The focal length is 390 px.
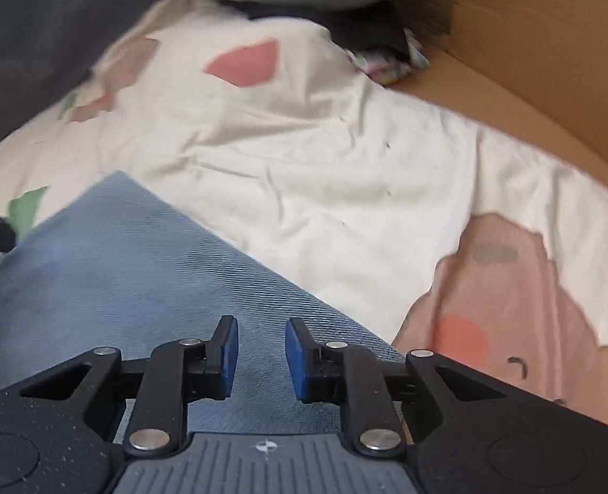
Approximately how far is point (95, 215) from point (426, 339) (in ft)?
0.73

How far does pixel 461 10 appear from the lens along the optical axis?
406 mm

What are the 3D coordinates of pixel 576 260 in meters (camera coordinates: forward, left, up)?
(0.231, -0.197, -0.012)

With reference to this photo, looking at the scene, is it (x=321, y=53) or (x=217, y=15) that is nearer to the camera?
(x=321, y=53)

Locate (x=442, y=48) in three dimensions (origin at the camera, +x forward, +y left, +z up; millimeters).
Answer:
(468, -199, 271)

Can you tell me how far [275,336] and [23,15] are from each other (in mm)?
528

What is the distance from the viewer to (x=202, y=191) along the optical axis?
305mm

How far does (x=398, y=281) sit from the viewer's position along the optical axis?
0.24m

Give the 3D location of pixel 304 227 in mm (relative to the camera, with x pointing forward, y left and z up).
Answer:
(276, 0, 13)

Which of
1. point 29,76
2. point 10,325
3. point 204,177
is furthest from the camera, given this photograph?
point 29,76

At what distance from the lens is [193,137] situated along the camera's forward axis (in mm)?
332

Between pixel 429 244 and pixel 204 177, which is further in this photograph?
pixel 204 177

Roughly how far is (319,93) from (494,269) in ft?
0.73

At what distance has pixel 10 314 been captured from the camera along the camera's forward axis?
0.20 meters

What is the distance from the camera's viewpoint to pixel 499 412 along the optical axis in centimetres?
6.7

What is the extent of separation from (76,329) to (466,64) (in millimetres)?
519

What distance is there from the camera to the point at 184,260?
208 millimetres

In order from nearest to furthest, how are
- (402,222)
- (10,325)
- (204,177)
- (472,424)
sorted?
1. (472,424)
2. (10,325)
3. (402,222)
4. (204,177)

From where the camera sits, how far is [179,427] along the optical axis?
0.06 metres

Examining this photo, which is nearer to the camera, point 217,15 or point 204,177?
point 204,177

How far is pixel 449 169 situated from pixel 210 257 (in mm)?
195

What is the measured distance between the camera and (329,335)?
0.15 meters

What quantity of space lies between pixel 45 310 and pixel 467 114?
1.366 ft
